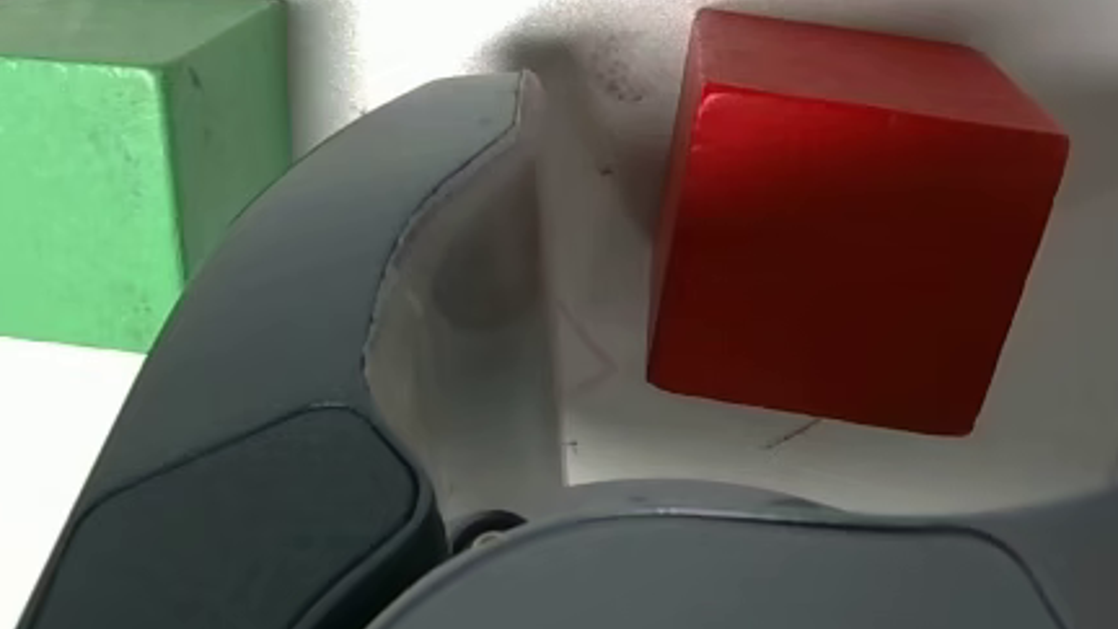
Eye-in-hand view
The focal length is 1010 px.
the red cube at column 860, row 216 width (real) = 41 millimetres
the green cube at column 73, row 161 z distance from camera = 124 millimetres
